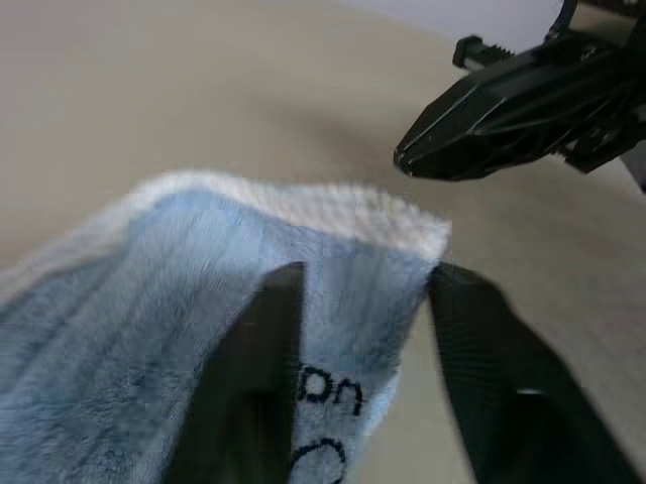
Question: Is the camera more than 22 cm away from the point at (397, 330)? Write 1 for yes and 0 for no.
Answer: 0

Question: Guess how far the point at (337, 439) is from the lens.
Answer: Roughly 9 cm.

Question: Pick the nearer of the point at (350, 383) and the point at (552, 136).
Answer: The point at (350, 383) is closest.

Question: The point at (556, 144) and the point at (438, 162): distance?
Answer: Roughly 4 cm.

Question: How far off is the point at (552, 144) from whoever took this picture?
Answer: About 12 cm.

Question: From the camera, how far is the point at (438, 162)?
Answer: Roughly 11 cm.

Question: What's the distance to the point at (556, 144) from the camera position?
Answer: About 12 cm.

